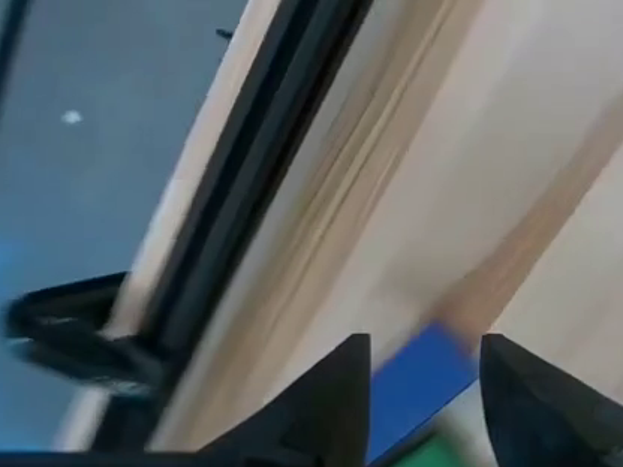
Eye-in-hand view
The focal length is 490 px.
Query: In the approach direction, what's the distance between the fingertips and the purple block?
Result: Roughly 5.4 cm.
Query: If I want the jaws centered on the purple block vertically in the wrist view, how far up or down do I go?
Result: Just 4.3 cm down.
